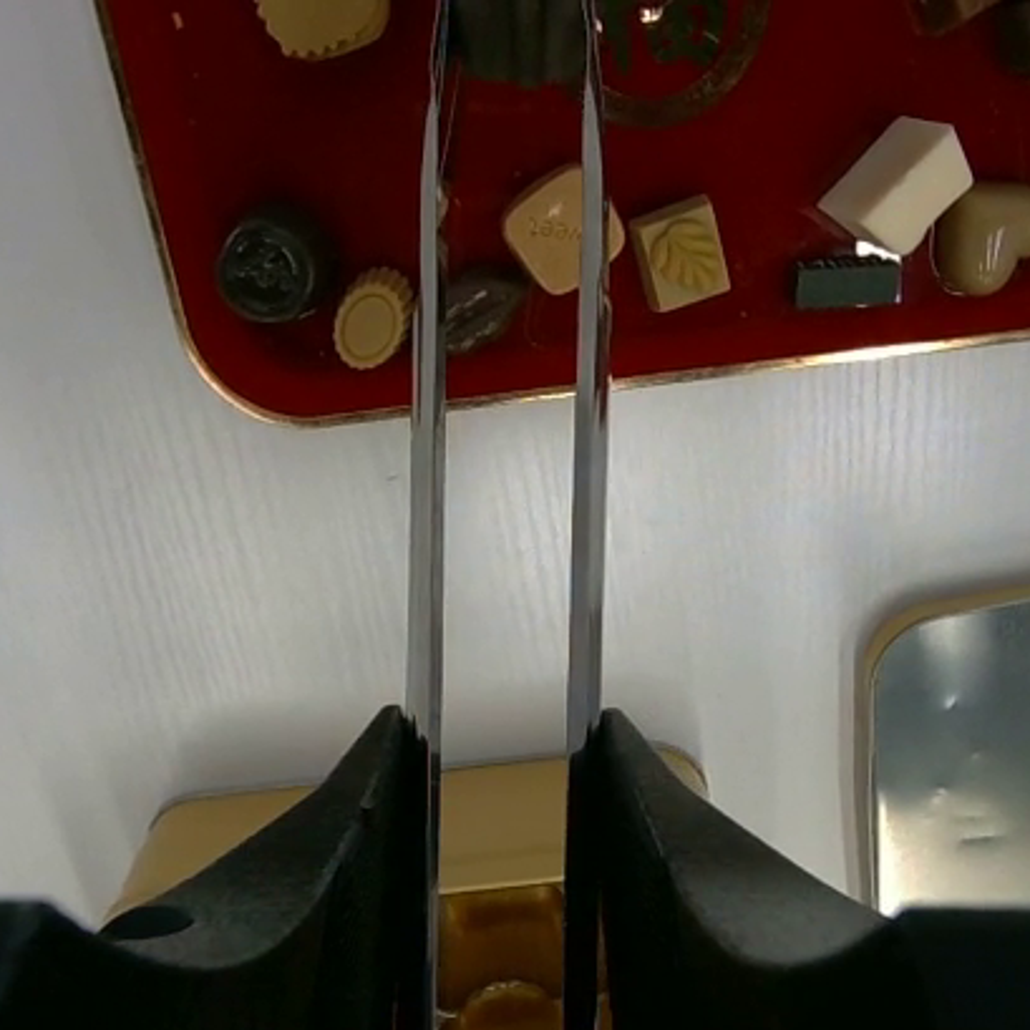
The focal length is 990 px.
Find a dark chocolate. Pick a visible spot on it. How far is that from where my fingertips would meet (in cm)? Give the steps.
Where the fingertips would meet: at (501, 731), depth ≈ 14.9 cm
Dark chocolate: at (278, 263), depth ≈ 23.3 cm
Forward = object depth - fingertip depth = 23.3 - 14.9 = 8.4 cm
Right of the fingertips ≈ -5.5 cm
Down from the fingertips ≈ -10.0 cm
Distance = √(forward² + right² + down²) = √(8.4² + (-5.5)² + (-10.0)²) = 14.2 cm
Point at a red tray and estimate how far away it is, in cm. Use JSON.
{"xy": [237, 127], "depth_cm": 23.4}
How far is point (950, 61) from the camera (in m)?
0.233
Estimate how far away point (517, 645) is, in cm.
29.6
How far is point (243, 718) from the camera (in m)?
0.304
